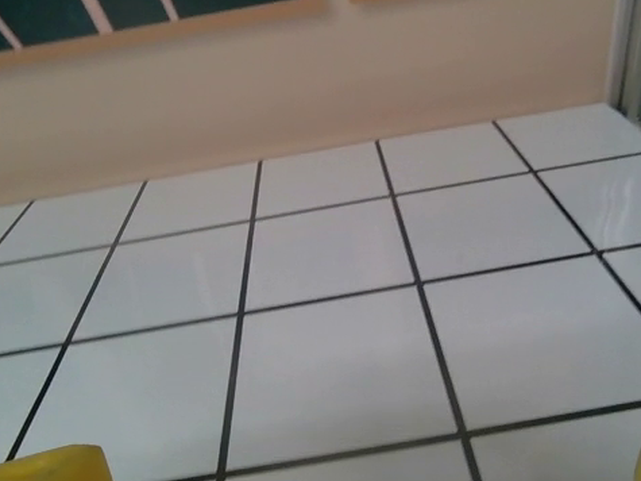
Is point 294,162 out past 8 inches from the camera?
Yes
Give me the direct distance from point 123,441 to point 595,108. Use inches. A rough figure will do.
17 inches
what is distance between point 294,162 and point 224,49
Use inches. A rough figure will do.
4 inches
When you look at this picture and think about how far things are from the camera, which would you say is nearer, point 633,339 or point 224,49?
Point 633,339
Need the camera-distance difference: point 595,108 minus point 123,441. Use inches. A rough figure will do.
8 inches
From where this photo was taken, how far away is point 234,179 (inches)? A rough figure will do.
17 inches
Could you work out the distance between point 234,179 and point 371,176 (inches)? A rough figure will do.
5 inches
